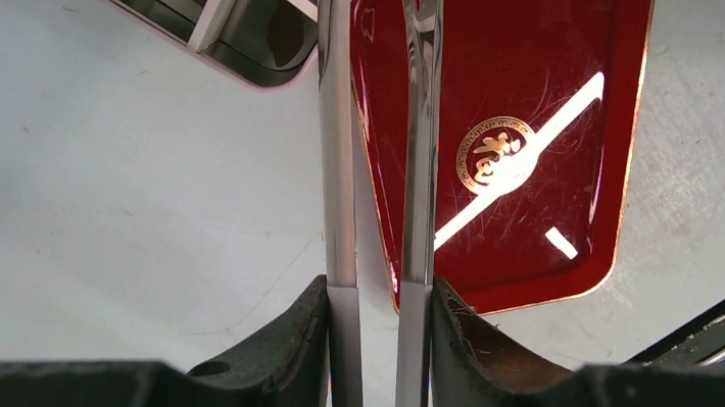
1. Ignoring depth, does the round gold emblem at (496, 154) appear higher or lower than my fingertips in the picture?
higher
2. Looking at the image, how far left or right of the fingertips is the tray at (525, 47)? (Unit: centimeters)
8.3 to the right
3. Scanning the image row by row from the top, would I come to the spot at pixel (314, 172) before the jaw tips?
yes
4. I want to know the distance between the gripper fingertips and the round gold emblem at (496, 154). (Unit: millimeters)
172
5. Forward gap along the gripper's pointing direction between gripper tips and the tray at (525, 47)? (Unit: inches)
6.5
